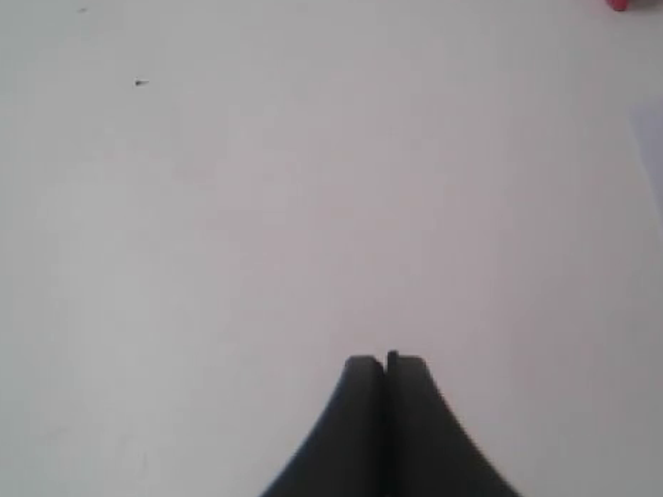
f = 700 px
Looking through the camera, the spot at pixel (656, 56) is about 0.25 m away.
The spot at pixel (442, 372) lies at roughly 0.25 m from the camera.
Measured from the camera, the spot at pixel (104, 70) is 0.25 m away.
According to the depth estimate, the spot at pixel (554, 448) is 0.25 m from the camera.
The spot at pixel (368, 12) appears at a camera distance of 0.25 m.
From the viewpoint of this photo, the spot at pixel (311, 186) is 0.25 m away.
